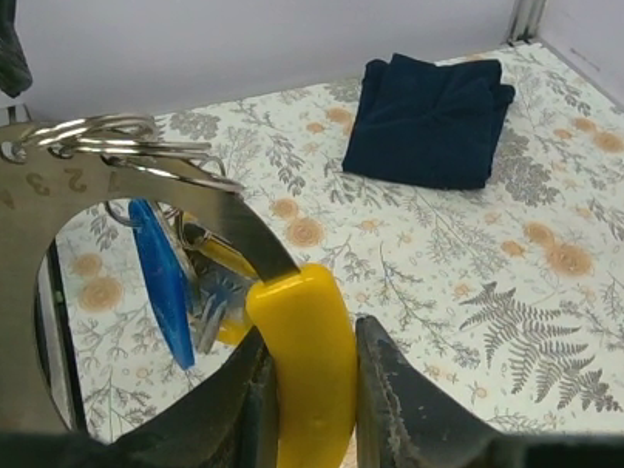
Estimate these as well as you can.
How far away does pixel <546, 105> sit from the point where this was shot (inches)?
Somewhere near 30.7in.
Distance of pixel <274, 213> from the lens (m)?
Estimated at 0.628m.
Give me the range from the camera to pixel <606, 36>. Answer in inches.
Approximately 31.8in.
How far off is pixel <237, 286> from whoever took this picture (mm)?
About 113mm from the camera.
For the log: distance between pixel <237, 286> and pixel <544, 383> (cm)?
45.2cm
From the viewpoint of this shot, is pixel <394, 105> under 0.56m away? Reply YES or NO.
NO
